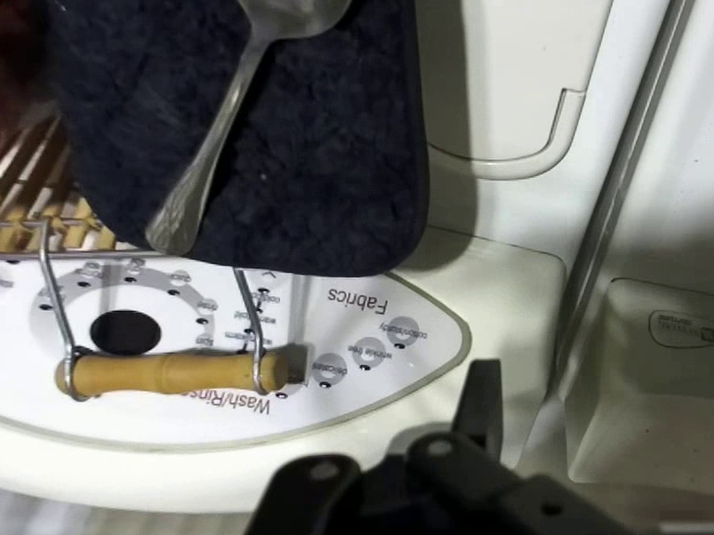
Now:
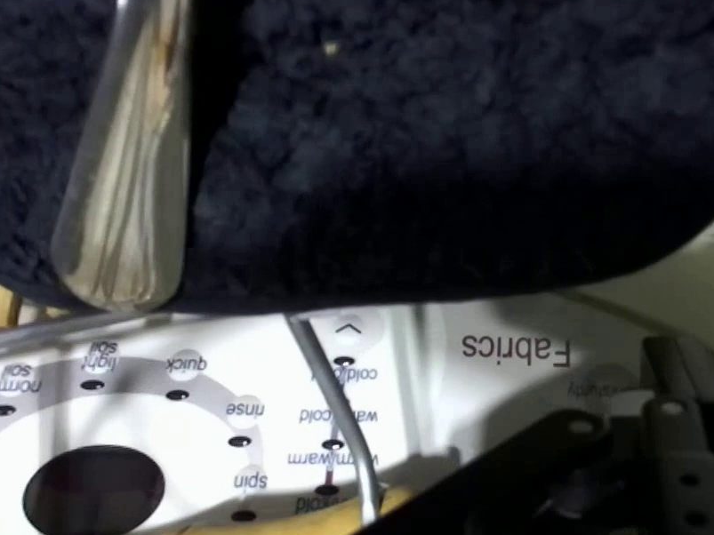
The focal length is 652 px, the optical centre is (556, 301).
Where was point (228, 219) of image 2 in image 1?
[215, 226]
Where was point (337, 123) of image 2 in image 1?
[262, 201]
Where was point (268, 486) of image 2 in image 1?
[213, 345]
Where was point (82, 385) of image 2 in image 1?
[125, 278]
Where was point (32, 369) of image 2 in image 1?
[100, 266]
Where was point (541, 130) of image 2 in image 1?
[335, 220]
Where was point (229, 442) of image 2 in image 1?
[196, 320]
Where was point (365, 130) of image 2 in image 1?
[273, 205]
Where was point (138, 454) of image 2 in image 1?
[149, 318]
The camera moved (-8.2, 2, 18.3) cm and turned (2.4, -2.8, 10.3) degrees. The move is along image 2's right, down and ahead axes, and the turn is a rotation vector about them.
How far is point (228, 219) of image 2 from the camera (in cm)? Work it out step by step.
In image 1: (215, 226)
Lens distortion: small
Without the rotation = (215, 226) rotated by (-2.4, 2.8, -10.3) degrees = (250, 313)
Shift in y = 313 - 219 = 94 px
Pixels from centre = 313 - 301 = 12 px
Depth = (focal length * move down - pixels from centre * move ahead) / shift = (652 * 2 - 12 * 18.3) / 94 = (1304 - 219.6) / 94 = 1084.4 / 94 = 11.5 cm
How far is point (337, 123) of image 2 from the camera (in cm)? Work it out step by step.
In image 1: (262, 201)
Lens distortion: small
Without the rotation = (262, 201) rotated by (-2.4, 2.8, -10.3) degrees = (290, 280)
Shift in y = 280 - 123 = 157 px
Pixels from centre = 280 - 301 = -21 px
Depth = (focal length * move down - pixels from centre * move ahead) / shift = (652 * 2 - (-21) * 18.3) / 157 = (1304 - (-384.3)) / 157 = 1688.3 / 157 = 10.8 cm
